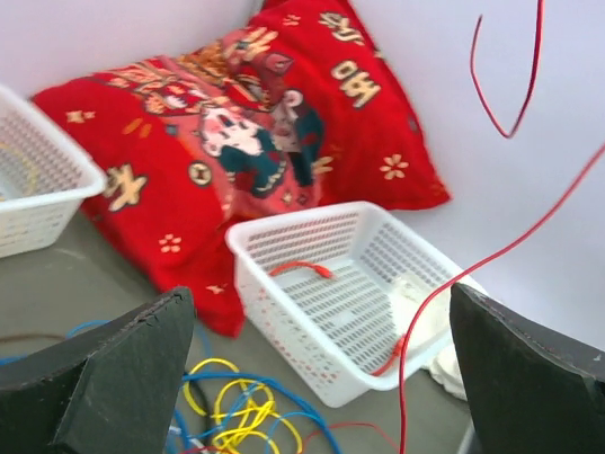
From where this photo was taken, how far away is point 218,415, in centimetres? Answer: Maybe 44 cm.
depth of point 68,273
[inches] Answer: Roughly 20 in from the viewpoint.
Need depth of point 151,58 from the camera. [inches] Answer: Around 29 in.
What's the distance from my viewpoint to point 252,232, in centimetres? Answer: 56 cm or so.
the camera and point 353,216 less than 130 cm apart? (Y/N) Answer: Y
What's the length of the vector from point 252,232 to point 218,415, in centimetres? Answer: Approximately 22 cm.
